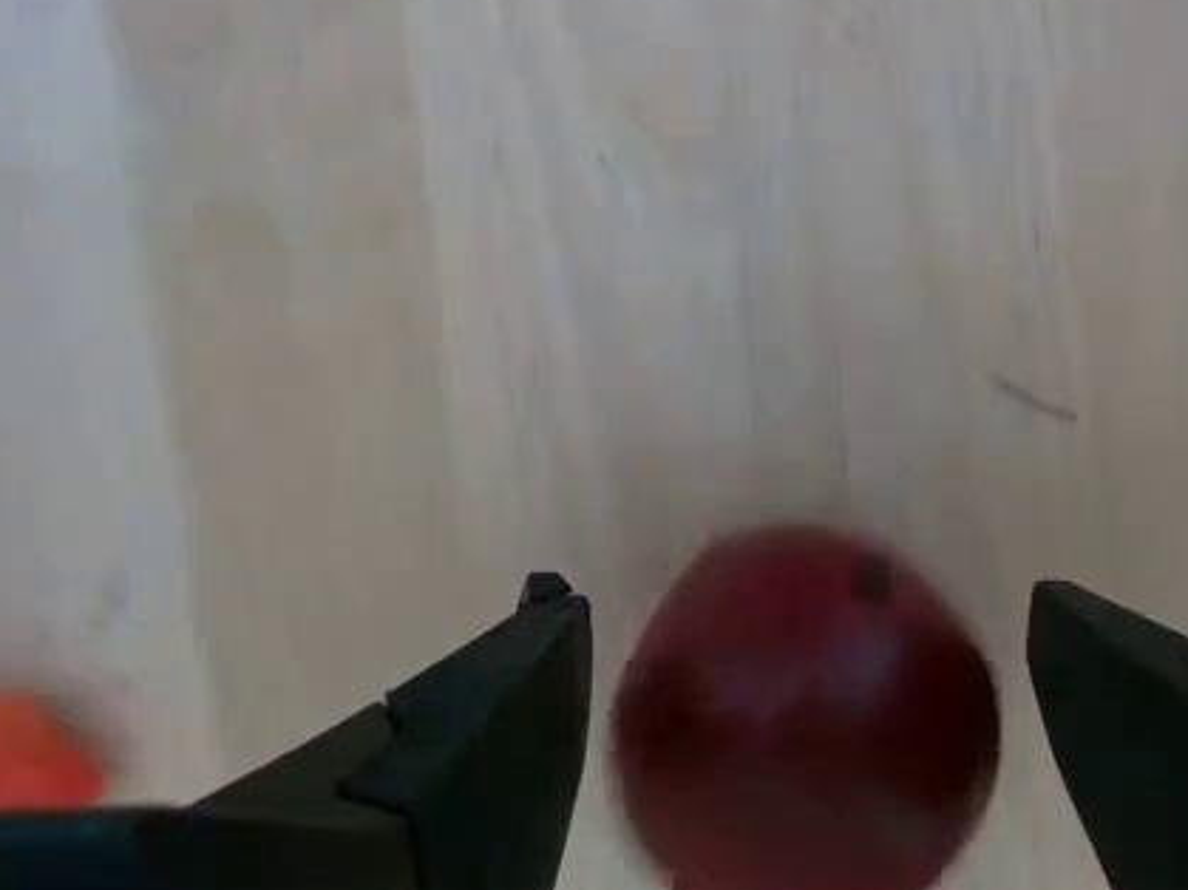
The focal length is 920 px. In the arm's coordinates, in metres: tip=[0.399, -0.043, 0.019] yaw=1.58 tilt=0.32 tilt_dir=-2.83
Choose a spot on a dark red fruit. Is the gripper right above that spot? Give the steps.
Dark red fruit: pixel (803, 724)
Spot straight below the gripper: (806, 614)
Gap right in the image ~ 0.000 m
Gap up in the image ~ -0.009 m
Image right, in the arm's axes = (cos(yaw), sin(yaw)) = (cos(1.58), sin(1.58)) = (-0.009, 1.000)
Image up, in the arm's axes = (-sin(yaw), cos(yaw)) = (-1.000, -0.009)
Move = gap right * image right + gap up * image up = 0.000 * (-0.009, 1.000) + (-0.009) * (-1.000, -0.009) = (0.009, 0.000) m
Target = tip + move = (0.399, -0.043) + (0.009, 0.000) = (0.408, -0.043) m
Length of the move = sqrt(0.009**2 + 0.000**2) = 0.009 m
Lined up (within 0.02 m)? 0.009 < 0.02, so yes
